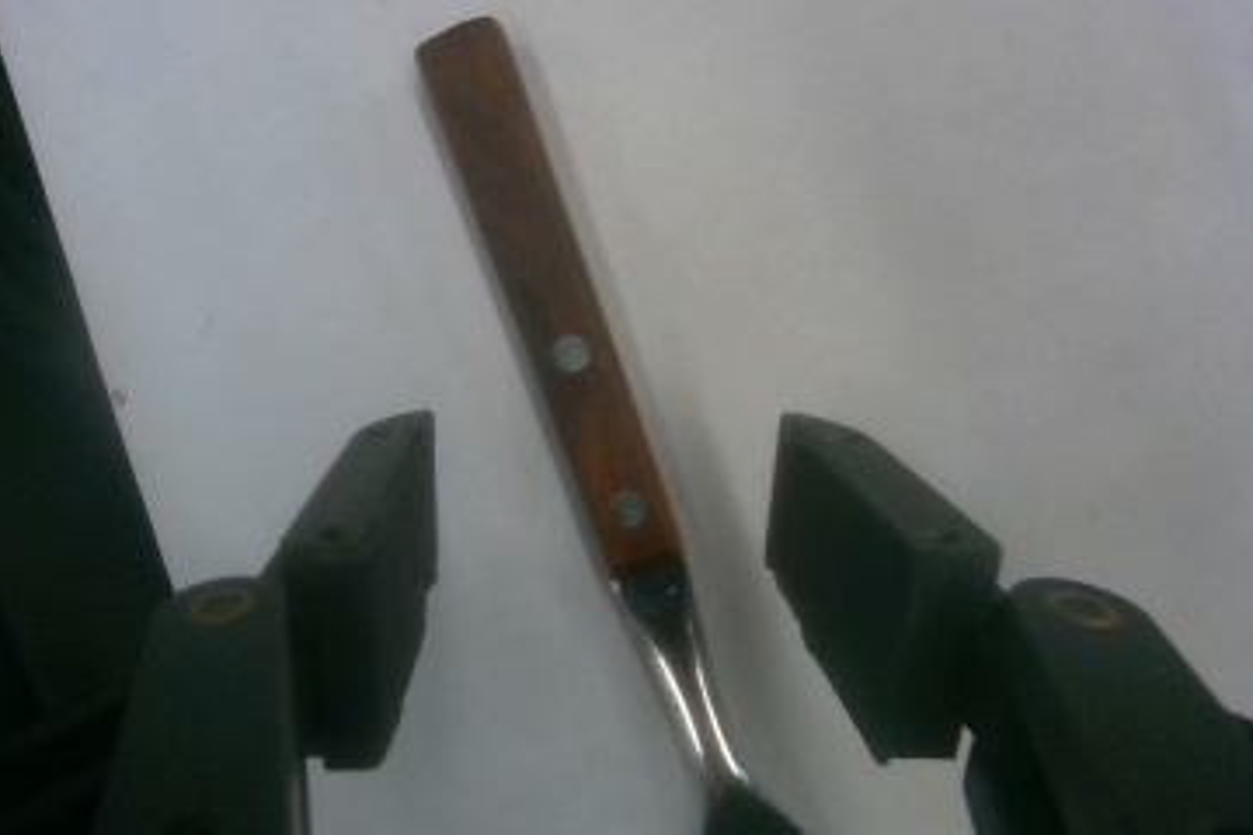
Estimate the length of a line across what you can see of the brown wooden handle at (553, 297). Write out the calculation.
Actual size ~ 1.4 cm
Edge pixels: (512, 312), (591, 284)
Size in pixels = sqrt((591 - 512)**2 + (312 - 284)**2) = 84 px
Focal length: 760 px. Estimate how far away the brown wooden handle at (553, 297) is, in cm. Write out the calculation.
Depth = focal length * actual size / size in pixels = 760 * 1.4 / 84 = 12.7 cm
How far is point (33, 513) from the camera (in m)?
0.170
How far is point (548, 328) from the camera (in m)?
0.127
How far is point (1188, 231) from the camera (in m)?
0.128
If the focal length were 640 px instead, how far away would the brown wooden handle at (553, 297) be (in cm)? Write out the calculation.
Depth = focal length * actual size / size in pixels = 640 * 1.4 / 84 = 10.7 cm
